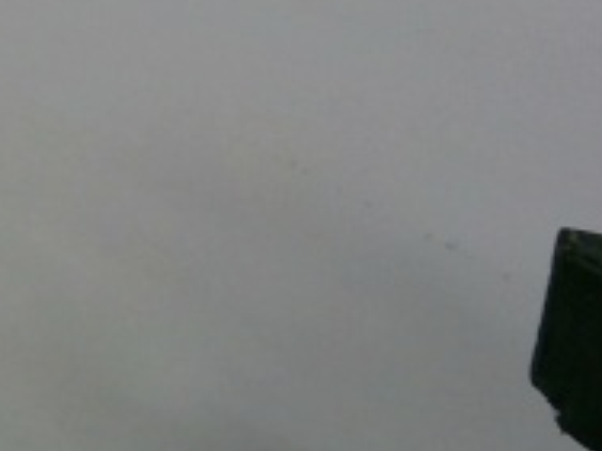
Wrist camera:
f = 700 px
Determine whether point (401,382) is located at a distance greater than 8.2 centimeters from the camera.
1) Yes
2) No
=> 1
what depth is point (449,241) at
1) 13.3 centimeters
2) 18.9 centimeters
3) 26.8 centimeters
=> 2
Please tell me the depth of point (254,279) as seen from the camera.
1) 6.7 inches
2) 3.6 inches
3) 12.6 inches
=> 1
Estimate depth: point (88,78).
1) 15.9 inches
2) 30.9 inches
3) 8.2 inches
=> 3
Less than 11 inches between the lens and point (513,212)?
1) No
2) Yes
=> 2
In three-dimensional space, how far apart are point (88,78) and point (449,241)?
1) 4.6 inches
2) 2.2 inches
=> 1
